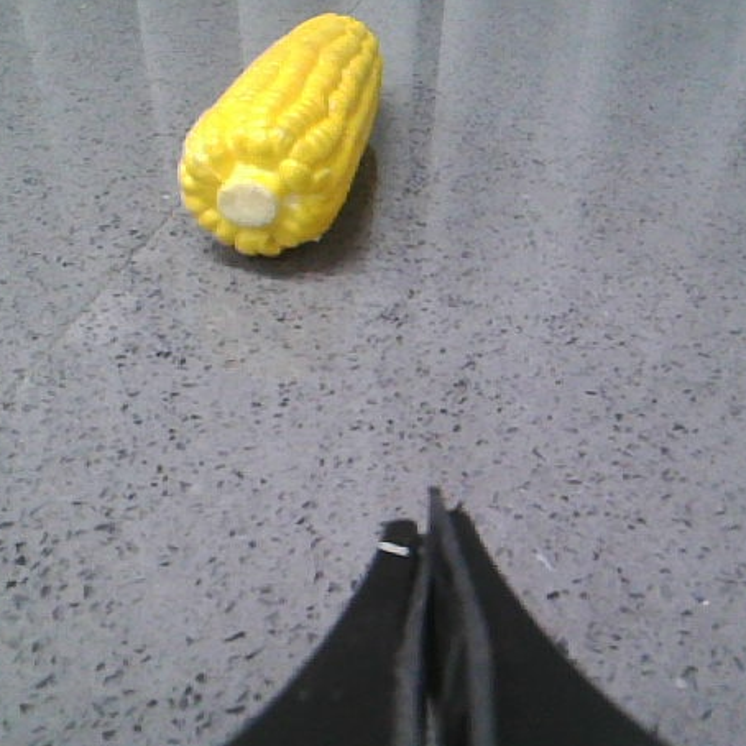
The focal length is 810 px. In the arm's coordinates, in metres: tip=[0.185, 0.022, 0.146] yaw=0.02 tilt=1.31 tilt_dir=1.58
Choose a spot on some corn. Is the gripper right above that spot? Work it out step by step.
Corn: at (270, 158)
Spot straight below the gripper: (429, 731)
Error right in the image ~ -0.045 m
Error up in the image ~ 0.144 m
Image right, in the arm's axes = (cos(yaw), sin(yaw)) = (cos(0.02), sin(0.02)) = (1.000, 0.020)
Image up, in the arm's axes = (-sin(yaw), cos(yaw)) = (-0.020, 1.000)
Move = error right * image right + error up * image up = -0.045 * (1.000, 0.020) + 0.144 * (-0.020, 1.000) = (-0.048, 0.143) m
Goal = tip + move = (0.185, 0.022) + (-0.048, 0.143) = (0.137, 0.165) m
Distance to move = sqrt((-0.048)**2 + 0.143**2) = 0.151 m
Lined up (within 0.02 m)? 0.151 >= 0.02, so no
